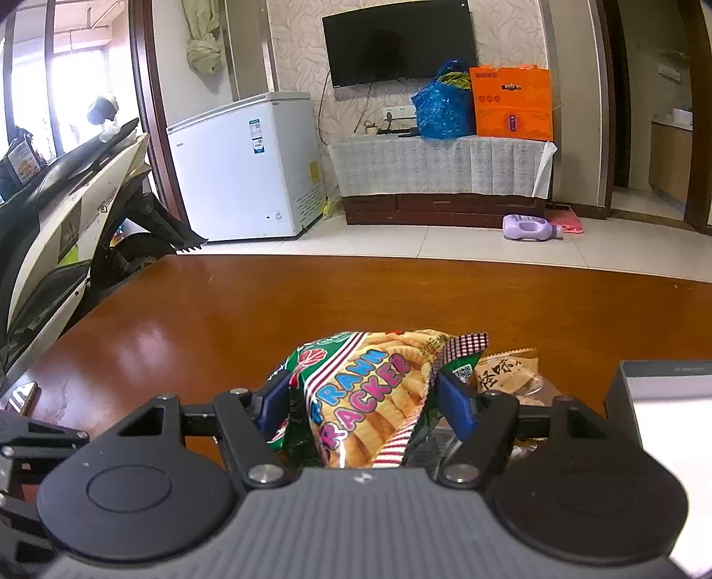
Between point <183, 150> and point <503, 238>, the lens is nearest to point <503, 238>.
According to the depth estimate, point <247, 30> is 5.9 ft from the camera.
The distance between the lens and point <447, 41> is 4.9 ft.
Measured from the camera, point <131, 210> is 3.1 ft away.
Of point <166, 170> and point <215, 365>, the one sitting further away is point <166, 170>.
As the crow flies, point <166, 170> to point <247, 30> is 4.1 ft.
